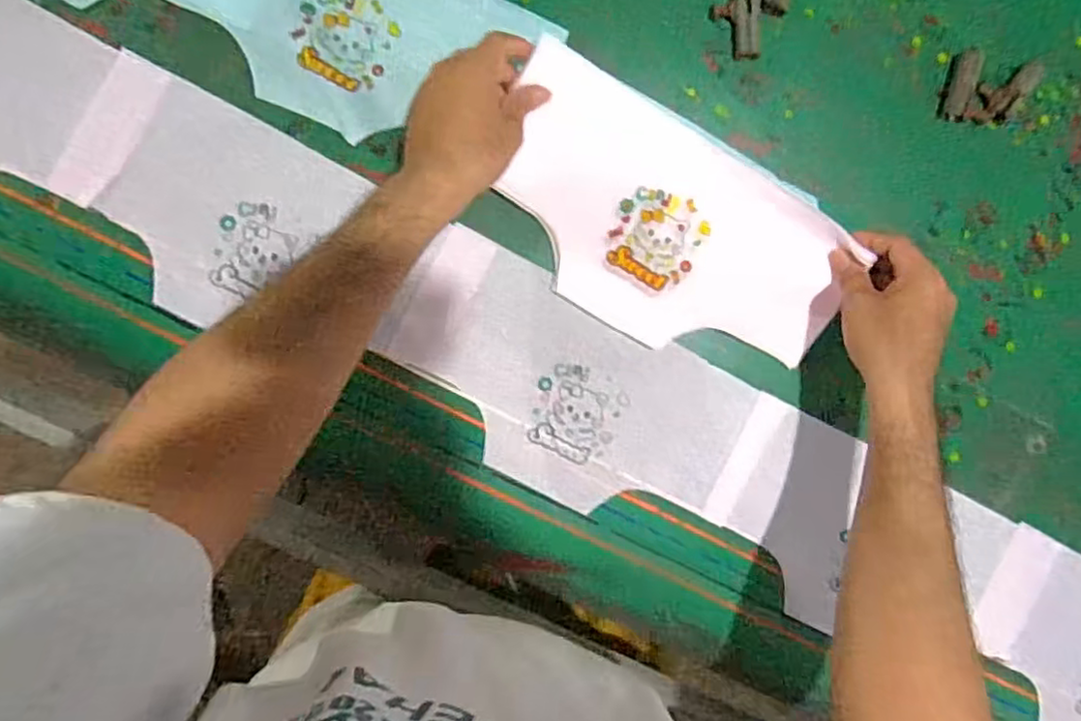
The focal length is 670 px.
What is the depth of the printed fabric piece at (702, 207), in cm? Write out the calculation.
Opposite edges: (530, 55), (869, 268)
Actual span ≈ 33.1 cm
Span in pixels = √((869 - 530)² + (268 - 55)²) = 400 px
Depth = focal length × actual span / span in pixels = 670 × 33.1 / 400 = 55.4 cm
